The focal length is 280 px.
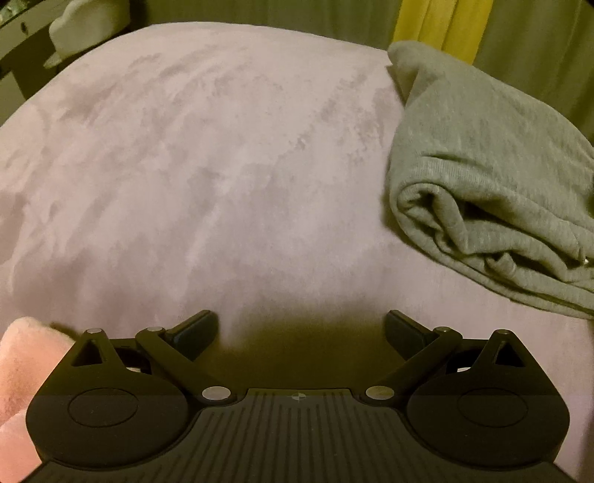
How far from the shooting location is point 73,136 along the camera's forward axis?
0.23m

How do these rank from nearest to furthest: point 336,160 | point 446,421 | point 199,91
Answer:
point 446,421 → point 336,160 → point 199,91

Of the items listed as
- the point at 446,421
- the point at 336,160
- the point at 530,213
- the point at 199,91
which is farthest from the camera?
the point at 199,91

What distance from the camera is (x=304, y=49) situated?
0.31 meters

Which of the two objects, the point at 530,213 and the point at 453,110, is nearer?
the point at 530,213

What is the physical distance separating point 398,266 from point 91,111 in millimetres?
378

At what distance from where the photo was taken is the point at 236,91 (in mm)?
250

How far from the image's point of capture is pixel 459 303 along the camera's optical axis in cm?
16.6

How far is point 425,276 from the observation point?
17.2cm

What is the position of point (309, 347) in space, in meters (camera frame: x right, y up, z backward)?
(0.007, -0.055, -0.149)

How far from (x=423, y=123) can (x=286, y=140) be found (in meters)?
0.11

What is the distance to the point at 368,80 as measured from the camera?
27.2 cm

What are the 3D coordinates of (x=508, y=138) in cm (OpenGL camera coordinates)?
(17.8, 9.3, -17.2)

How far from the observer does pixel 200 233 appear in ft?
0.58

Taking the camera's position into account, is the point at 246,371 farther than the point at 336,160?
No

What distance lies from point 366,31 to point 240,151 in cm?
96.9

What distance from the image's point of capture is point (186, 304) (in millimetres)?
156

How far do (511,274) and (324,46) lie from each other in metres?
0.37

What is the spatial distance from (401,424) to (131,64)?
1.595ft

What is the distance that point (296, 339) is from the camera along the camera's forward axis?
151mm

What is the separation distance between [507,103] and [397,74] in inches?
4.84

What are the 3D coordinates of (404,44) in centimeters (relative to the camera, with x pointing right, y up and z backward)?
(12.0, 22.9, -23.5)
